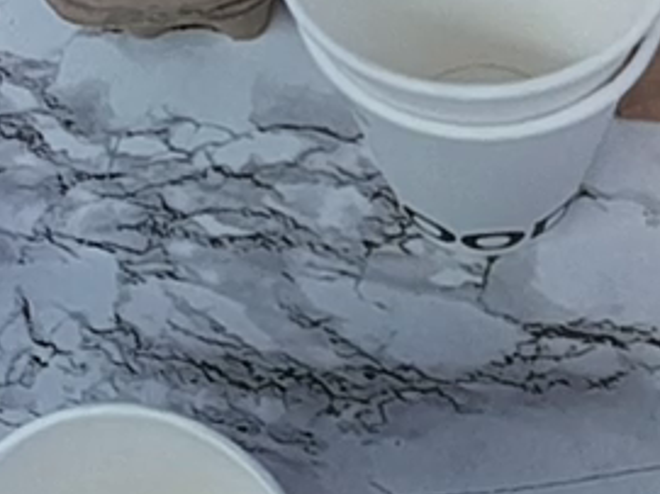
1. Which lies at a shorter distance from the camera: point (639, 412) or point (320, 132)? Answer in a sentence.
The nearer one is point (639, 412).
2. Determine whether point (454, 79) is positioned at a distance of less than 500 mm from the camera.
yes
3. From this vantage point, how far off is point (656, 74)? Tell me briefly.
About 261 mm from the camera.
4. What depth does the camera see point (349, 247) at? Answer in a sentence.
I'd estimate 286 mm.
5. Give me the range from the camera to point (373, 324). Answer in a sentence.
I'd say 275 mm.
6. What's the z-distance of point (196, 176) from the camera? Answer in a sentence.
I'd say 306 mm.
